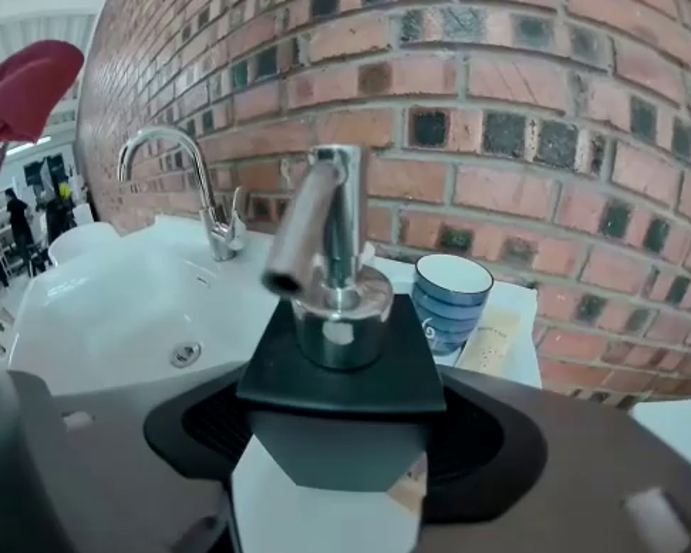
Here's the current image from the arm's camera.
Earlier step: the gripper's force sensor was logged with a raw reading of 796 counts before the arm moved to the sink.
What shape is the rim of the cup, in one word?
Round
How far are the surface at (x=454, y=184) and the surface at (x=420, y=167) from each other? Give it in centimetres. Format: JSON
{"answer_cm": 5}
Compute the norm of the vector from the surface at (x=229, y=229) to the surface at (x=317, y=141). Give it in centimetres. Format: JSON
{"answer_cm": 21}
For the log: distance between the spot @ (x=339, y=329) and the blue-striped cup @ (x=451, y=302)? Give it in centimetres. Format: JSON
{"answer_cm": 14}
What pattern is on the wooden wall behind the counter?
The wall is not wooden; it is made of bricks.
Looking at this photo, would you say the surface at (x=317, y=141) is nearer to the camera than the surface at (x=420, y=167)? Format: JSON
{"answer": false}
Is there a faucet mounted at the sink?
Yes, a curved metal faucet is mounted at the sink.
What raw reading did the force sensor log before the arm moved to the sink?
The force sensor logged a raw reading of 796 counts.
